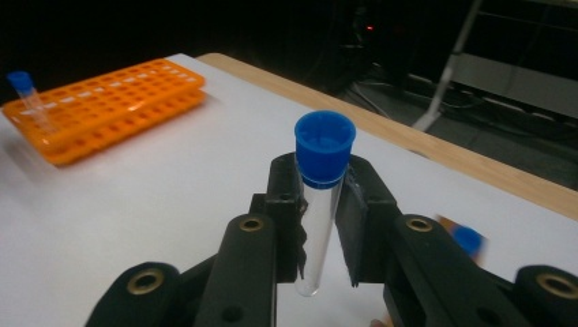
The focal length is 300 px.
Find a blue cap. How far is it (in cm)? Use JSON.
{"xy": [323, 127], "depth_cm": 7.3}
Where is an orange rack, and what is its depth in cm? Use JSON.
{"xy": [107, 106], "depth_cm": 39.8}
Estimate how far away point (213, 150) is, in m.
0.412
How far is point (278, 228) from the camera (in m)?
0.076
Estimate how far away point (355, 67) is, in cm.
194.5
